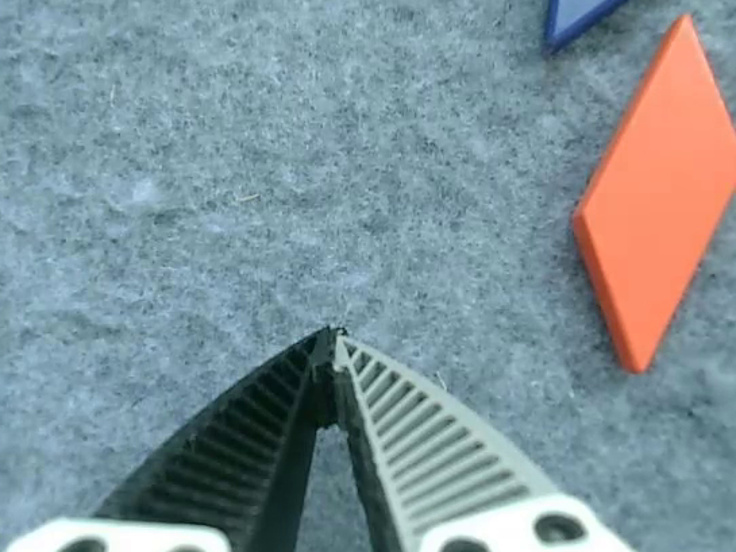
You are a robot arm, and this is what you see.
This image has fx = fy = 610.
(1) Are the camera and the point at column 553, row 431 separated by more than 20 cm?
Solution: no
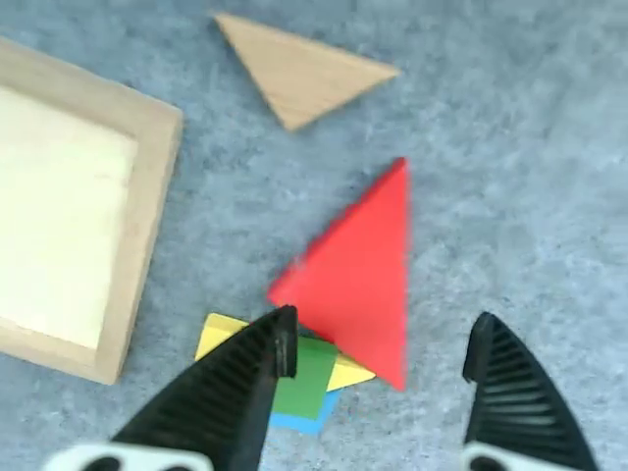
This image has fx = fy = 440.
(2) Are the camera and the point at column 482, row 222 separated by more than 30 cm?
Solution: no
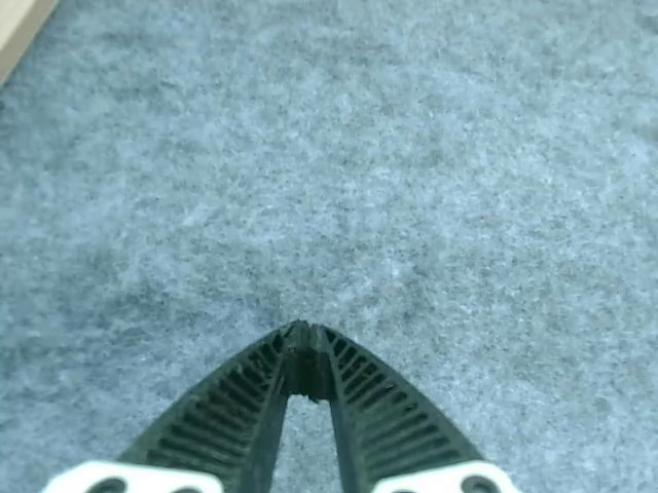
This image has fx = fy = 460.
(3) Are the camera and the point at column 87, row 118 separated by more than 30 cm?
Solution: no
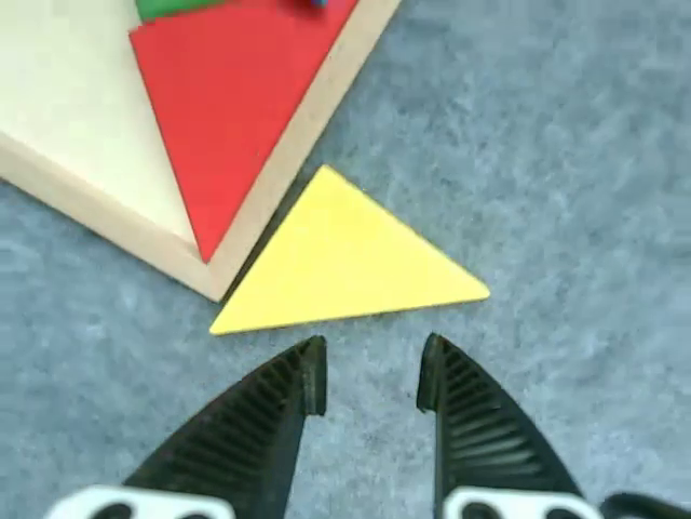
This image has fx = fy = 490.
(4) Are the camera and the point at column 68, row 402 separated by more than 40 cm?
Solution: no
